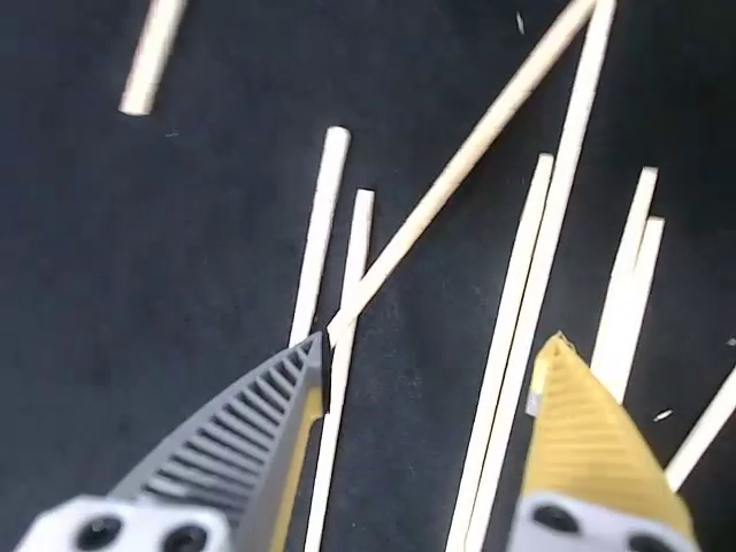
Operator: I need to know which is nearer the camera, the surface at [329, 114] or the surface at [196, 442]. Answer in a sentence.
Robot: When the surface at [329, 114] and the surface at [196, 442] are compared by distance to the camera, the closer is the surface at [196, 442].
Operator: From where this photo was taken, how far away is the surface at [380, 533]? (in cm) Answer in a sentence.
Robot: From the viewpoint of this photo, the surface at [380, 533] is 19.8 centimeters away.
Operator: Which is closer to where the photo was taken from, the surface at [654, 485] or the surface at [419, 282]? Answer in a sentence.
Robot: Comparing the surface at [654, 485] and the surface at [419, 282], the smaller distance from the camera belongs to the surface at [654, 485].
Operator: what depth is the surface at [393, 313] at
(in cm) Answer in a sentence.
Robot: The camera sees the surface at [393, 313] at a depth of 17.5 centimeters.
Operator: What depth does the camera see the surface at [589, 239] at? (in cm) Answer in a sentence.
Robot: The estimated depth of the surface at [589, 239] from the camera is 15.6 centimeters.
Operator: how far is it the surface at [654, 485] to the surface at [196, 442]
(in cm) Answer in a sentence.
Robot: The distance of the surface at [654, 485] from the surface at [196, 442] is about 7.5 centimeters.
